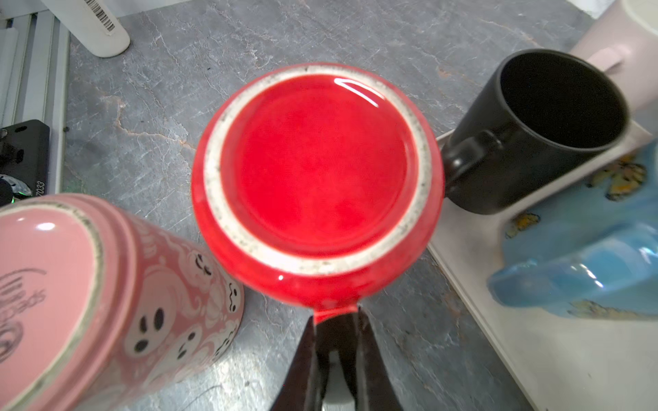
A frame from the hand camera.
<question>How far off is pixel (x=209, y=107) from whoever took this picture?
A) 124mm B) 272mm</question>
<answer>B</answer>
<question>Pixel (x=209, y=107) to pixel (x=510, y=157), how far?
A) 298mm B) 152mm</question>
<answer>A</answer>
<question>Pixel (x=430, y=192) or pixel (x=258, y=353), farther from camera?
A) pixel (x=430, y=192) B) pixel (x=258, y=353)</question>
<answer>B</answer>
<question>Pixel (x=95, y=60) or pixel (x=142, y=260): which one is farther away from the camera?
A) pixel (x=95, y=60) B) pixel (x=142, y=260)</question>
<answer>A</answer>
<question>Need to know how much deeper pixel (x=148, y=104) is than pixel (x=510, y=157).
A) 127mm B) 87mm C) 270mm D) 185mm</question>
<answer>A</answer>
